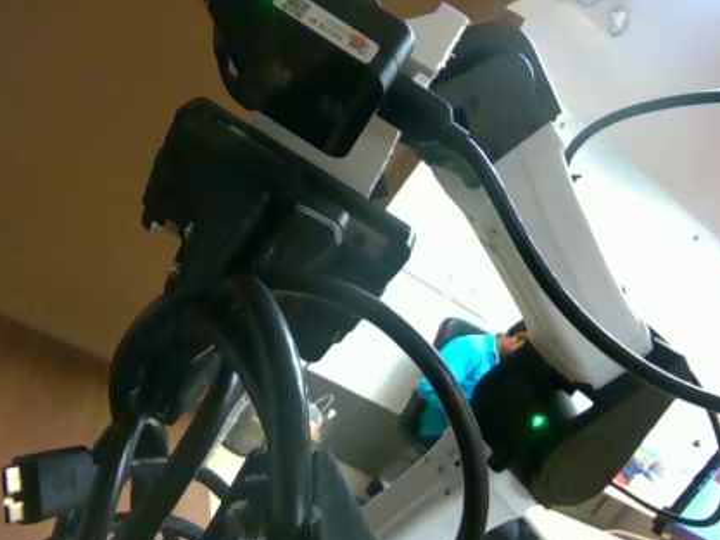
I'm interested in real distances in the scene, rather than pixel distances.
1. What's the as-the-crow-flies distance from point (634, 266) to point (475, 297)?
2.8 ft
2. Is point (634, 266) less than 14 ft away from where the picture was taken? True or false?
True
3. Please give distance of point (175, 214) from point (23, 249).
2.3 ft
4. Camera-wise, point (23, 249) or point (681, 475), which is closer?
Point (23, 249)
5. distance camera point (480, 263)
9.3 ft
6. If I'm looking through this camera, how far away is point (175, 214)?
0.7 ft
